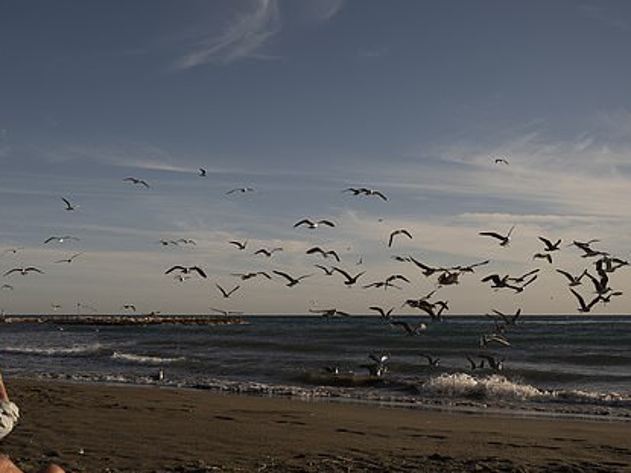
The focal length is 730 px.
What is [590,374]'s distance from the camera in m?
24.7

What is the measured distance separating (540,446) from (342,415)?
415 centimetres

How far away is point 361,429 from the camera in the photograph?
11507mm

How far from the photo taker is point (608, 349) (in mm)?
37022

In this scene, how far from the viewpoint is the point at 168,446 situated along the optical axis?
29.2 feet

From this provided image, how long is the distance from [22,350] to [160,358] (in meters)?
8.69

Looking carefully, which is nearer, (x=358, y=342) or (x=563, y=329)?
(x=358, y=342)

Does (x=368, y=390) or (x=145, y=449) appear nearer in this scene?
(x=145, y=449)

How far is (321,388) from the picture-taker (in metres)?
19.5

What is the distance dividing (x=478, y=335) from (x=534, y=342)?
11050mm

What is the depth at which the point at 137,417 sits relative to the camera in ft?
38.7

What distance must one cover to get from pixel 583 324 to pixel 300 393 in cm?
6944

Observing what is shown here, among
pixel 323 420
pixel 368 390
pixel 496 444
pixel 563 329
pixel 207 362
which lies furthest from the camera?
pixel 563 329

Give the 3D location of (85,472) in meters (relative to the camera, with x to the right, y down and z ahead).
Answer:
(-2.29, 2.36, 7.04)

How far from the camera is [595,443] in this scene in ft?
35.3

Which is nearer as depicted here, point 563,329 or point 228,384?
point 228,384

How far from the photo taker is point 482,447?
387 inches

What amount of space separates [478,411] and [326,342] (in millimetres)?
24402

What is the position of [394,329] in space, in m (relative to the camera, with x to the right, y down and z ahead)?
(6.39, 7.60, 59.91)

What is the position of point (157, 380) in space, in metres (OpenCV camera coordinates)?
(-4.68, 4.29, 21.16)

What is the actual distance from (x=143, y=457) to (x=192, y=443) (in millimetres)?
1278

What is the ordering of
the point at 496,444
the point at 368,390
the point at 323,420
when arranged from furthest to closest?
the point at 368,390
the point at 323,420
the point at 496,444

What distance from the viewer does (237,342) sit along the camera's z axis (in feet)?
129
